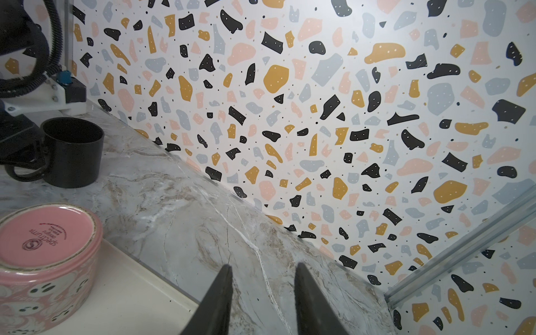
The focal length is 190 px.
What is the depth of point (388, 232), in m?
0.54
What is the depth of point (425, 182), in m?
0.47
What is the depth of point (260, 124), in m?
0.52
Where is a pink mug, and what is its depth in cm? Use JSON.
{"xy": [43, 241], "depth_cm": 18.9}
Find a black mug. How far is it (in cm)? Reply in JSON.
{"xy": [73, 151], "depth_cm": 31.8}
